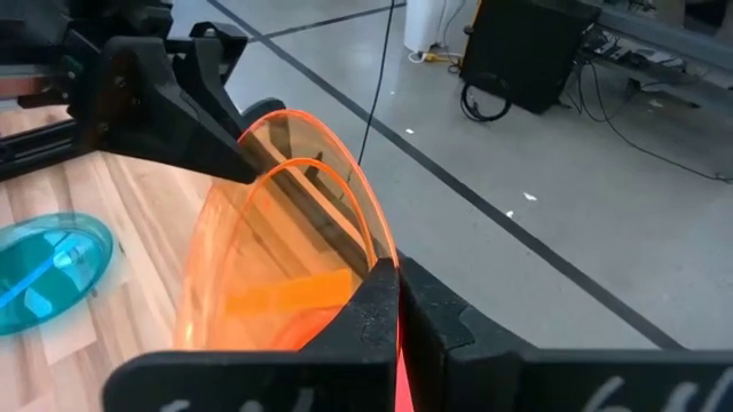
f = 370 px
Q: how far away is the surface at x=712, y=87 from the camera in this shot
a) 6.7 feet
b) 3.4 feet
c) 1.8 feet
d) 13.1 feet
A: a
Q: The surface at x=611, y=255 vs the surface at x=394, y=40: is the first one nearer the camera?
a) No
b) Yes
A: b
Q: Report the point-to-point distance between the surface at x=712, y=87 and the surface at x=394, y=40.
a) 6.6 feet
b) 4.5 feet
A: a
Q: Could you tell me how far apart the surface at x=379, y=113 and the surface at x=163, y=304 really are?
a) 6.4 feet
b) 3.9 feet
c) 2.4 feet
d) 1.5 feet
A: a
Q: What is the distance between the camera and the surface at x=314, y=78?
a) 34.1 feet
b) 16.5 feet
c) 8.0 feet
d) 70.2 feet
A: c
